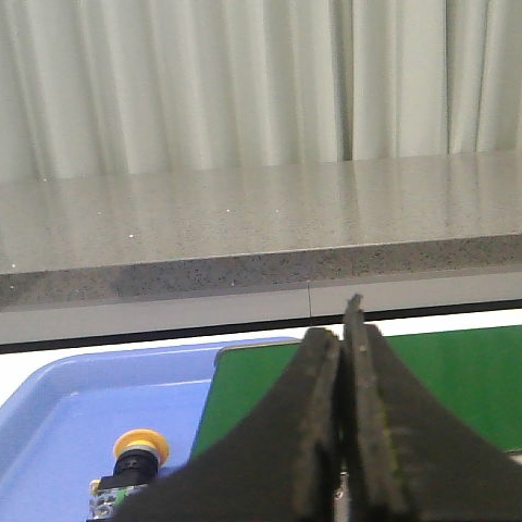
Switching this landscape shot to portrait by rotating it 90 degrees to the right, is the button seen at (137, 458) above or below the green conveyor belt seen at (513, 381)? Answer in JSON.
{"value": "above"}

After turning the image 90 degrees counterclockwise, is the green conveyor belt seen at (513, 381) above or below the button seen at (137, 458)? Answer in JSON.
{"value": "above"}

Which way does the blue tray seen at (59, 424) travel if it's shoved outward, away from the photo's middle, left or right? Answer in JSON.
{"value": "left"}

